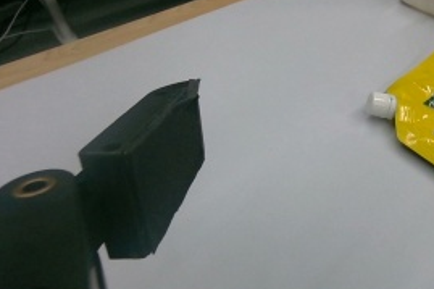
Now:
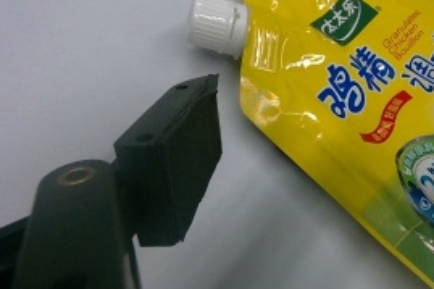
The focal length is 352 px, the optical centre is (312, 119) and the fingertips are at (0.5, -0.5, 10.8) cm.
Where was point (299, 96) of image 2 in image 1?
[425, 132]
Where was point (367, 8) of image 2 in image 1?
out of view
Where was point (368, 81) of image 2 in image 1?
out of view
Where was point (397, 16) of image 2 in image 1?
out of view
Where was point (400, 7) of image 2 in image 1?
out of view
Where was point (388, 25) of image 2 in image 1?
out of view
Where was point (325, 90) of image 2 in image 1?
out of view
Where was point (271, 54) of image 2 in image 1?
[408, 115]
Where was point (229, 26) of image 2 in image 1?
[388, 104]
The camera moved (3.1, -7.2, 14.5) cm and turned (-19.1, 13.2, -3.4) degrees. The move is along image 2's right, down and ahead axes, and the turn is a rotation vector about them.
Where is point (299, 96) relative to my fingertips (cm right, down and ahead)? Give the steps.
Match in image 1: (425, 132)
Lens distortion: small
With the camera's turn undone = (425, 132) rotated by (19.1, -13.2, 3.4) degrees = (345, 18)
Parallax in y = 18 − 96 = -78 px
Pixels from centre = 18 − 119 = -101 px
Depth = (focal length × move down − pixels from centre × move ahead) / parallax = (352 × (-7.2) − (-101) × 14.5) / (-78) = (-2534.4 − (-1464.5)) / (-78) = -1069.9 / (-78) = 13.7 cm
Right of the camera = (x − centre x) × depth / focal length = (299 − 312) × 13.7 / 352 = -0.5 cm
Down from the camera = (y − centre y) × depth / focal length = (96 − 119) × 13.7 / 352 = -0.9 cm
Offset = (right, down, depth) − fingertips = (-0.5, -0.9, 13.7) − (0.5, -0.5, 10.8) = (-1.0, -0.4, 2.9) cm
Would closing now pinch that exact spot? no
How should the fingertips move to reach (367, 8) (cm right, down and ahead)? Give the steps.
Match in image 1: out of view, so can't triangulate
Depth ≈ 17.3 cm
Right of the camera = (x − centre x) × depth / focal length = (367 − 312) × 17.3 / 352 = 2.7 cm
Down from the camera = (y − centre y) × depth / focal length = (8 − 119) × 17.3 / 352 = -5.5 cm
Offset = (right, down, depth) − fingertips = (2.7, -5.5, 17.3) − (0.5, -0.5, 10.8) = (2.2, -5.0, 6.5) cm
Would closing now pinch that exact spot? no
